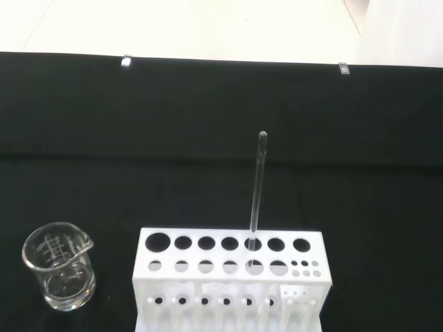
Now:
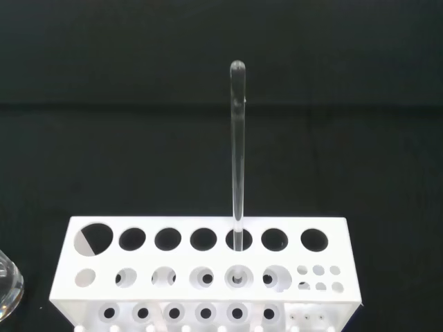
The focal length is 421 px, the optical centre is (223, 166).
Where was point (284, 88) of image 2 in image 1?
[276, 149]
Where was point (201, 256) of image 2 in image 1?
[228, 254]
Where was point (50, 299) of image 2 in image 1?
[133, 278]
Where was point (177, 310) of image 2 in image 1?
[206, 299]
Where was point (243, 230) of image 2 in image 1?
[256, 239]
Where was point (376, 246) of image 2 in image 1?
[343, 259]
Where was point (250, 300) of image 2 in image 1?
[261, 280]
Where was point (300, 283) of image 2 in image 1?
[293, 271]
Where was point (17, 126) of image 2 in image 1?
[80, 172]
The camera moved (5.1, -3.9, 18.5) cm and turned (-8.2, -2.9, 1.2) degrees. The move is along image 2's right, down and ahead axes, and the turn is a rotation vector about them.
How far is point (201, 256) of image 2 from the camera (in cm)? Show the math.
Same point in image 1: (228, 254)
Lens distortion: small
With the camera's turn undone = (228, 254) rotated by (8.2, 2.9, -1.2) degrees = (250, 192)
Disparity in y = 192 − 256 = -64 px
Pixels from centre = 192 − 166 = 26 px
Depth = (focal length × move down − pixels from centre × move ahead) / disparity = (421 × (-3.9) − 26 × 18.5) / (-64) = (-1641.9 − 481) / (-64) = -2122.9 / (-64) = 33.2 cm
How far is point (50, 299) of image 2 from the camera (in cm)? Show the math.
Same point in image 1: (133, 278)
Lens distortion: small
With the camera's turn undone = (133, 278) rotated by (8.2, 2.9, -1.2) degrees = (159, 216)
Disparity in x = 159 − 50 = 109 px
Pixels from centre = 159 − 223 = -64 px
Depth = (focal length × move right − pixels from centre × move ahead) / disparity = (421 × 5.1 − (-64) × 18.5) / 109 = (2147.1 − (-1184)) / 109 = 3331.1 / 109 = 30.6 cm
